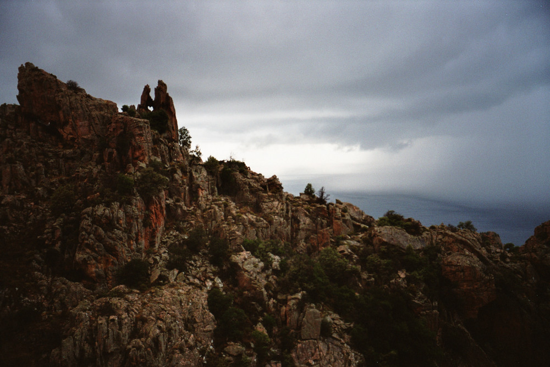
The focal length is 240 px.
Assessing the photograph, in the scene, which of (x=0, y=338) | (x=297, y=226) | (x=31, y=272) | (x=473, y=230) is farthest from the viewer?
(x=473, y=230)

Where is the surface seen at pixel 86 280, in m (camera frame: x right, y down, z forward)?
(-20.28, 10.45, 25.67)

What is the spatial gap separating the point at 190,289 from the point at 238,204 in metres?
21.3

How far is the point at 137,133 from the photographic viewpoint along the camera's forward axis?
1419 inches

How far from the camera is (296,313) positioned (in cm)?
3344

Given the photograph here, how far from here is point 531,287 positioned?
43188mm

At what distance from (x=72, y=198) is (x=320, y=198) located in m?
48.1

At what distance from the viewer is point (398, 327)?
34125mm

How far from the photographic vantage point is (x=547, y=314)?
4050 centimetres

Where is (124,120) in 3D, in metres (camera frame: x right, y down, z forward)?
(-23.02, -9.59, 36.59)

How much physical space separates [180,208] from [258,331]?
21.1 meters

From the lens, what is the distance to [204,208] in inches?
1633

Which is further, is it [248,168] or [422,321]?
[248,168]

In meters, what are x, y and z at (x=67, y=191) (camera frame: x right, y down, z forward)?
(-25.20, 0.93, 29.03)

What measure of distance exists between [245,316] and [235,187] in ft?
86.5

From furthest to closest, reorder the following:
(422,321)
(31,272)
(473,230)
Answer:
1. (473,230)
2. (422,321)
3. (31,272)

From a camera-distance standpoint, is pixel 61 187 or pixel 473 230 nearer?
pixel 61 187

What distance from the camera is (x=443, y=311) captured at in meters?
39.7

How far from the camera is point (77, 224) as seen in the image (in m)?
27.9

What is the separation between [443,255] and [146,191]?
171 feet

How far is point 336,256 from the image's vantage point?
139ft

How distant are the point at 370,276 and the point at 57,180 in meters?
50.1

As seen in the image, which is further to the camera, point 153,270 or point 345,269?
point 345,269
